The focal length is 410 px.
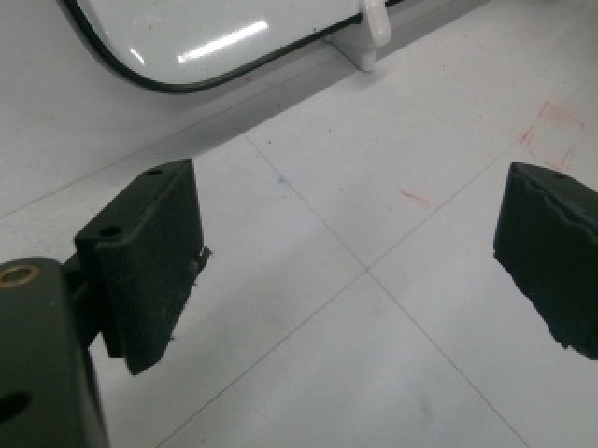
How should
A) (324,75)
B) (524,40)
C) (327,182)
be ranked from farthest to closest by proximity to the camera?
(524,40) > (324,75) > (327,182)

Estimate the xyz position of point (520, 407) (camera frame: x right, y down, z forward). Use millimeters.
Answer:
(77, 64, 135)

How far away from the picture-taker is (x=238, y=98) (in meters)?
0.184

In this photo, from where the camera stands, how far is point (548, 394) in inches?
5.48

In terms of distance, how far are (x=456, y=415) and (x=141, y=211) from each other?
0.118 meters

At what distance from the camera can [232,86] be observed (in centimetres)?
18.6

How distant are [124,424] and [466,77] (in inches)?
8.65

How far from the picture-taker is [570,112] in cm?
21.5

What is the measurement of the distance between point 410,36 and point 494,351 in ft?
0.568

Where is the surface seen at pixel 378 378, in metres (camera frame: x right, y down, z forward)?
(0.027, 0.052, 0.134)

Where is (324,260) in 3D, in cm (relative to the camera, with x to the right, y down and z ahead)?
(1.0, 1.4, 15.2)

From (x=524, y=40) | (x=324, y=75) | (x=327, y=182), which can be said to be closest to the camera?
(x=327, y=182)

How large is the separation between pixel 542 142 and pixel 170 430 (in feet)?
0.683

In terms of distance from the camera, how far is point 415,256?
0.518 ft

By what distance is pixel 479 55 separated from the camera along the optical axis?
0.742ft

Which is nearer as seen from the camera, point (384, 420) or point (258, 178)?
point (384, 420)

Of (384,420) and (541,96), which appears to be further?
(541,96)

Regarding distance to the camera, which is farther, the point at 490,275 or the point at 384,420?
the point at 490,275

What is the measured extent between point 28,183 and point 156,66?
2.48 inches

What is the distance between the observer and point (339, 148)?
0.585 feet

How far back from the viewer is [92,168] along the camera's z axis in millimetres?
156

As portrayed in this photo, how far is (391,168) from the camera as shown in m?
0.177

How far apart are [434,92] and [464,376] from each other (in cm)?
14.0
